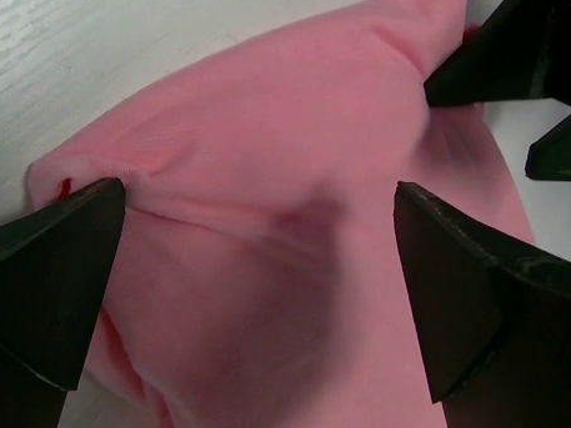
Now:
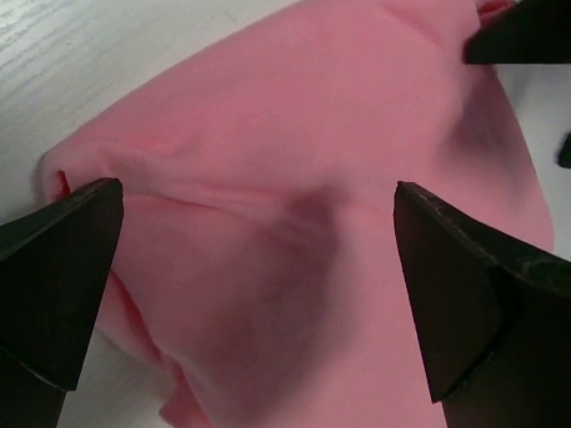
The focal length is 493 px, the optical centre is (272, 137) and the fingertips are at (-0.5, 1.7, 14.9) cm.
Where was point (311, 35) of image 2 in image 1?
[307, 53]
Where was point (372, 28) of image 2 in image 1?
[370, 49]
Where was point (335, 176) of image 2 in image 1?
[326, 193]
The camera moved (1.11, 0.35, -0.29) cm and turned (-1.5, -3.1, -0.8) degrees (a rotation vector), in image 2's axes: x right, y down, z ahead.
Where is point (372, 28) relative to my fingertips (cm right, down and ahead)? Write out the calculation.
Same point in image 1: (370, 49)
Lens distortion: small
With the camera's turn undone = (370, 49) rotated by (1.5, 3.1, 0.8) degrees = (400, 36)
Parallax in x = 400 - 372 = 28 px
Pixels from centre = 400 - 272 = 128 px
Depth = (focal length · move right - pixels from centre · move ahead) / parallax = (493 · 1.11 - 128 · (-0.29)) / 28 = (547.23 - (-37.12)) / 28 = 584.35 / 28 = 20.9 cm
Right of the camera = (x - centre x) · depth / focal length = (372 - 272) · 20.9 / 493 = 4.2 cm
Down from the camera = (y - centre y) · depth / focal length = (28 - 137) · 20.9 / 493 = -4.6 cm
Offset = (right, down, depth) - fingertips = (4.2, -4.6, 20.9) - (-0.5, 1.7, 14.9) = (4.7, -6.3, 6.0) cm
Between the fingers? no
